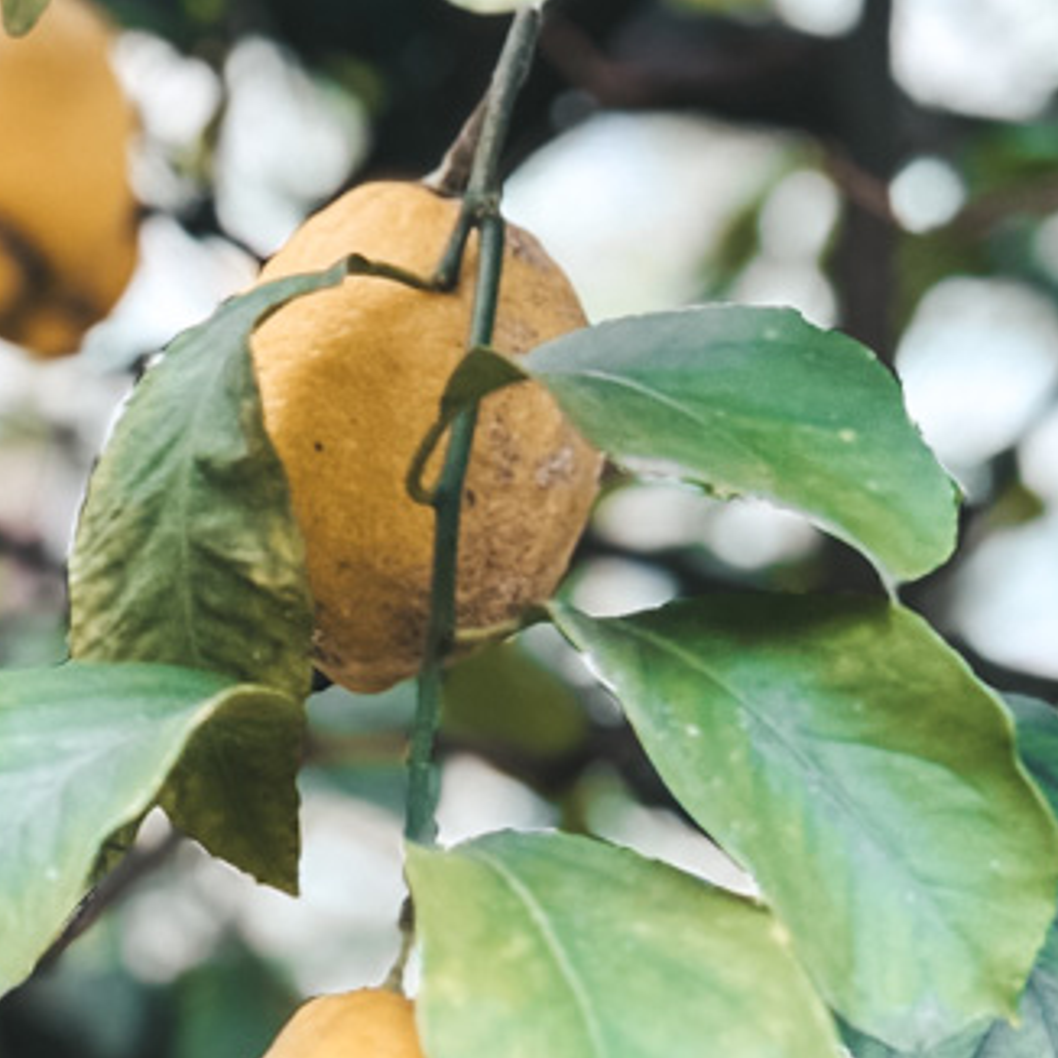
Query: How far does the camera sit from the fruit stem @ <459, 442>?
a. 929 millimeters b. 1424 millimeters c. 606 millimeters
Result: c
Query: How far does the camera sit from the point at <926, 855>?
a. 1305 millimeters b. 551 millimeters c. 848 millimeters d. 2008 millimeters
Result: b
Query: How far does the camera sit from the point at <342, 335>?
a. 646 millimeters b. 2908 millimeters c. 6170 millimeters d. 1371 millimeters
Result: a
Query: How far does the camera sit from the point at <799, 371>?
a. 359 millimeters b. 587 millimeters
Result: b
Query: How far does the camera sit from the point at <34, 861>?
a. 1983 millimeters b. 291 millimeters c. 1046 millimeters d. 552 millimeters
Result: d
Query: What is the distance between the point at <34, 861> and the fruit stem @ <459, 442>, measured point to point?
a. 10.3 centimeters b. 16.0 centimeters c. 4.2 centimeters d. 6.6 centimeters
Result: a
